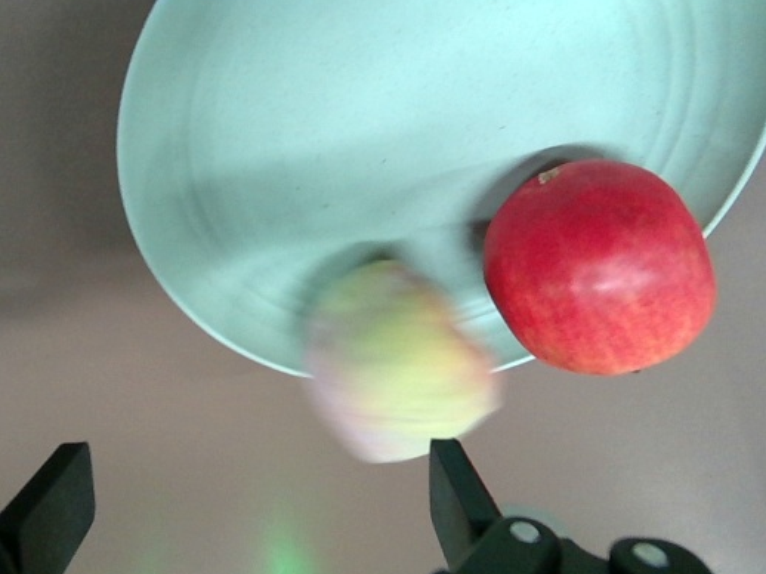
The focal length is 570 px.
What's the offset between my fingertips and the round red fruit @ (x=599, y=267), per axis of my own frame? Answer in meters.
Right 0.110 m; up 0.049 m; forward 0.029 m
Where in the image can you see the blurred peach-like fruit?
(x=400, y=361)
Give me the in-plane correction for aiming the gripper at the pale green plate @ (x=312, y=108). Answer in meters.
Right 0.016 m; up 0.103 m
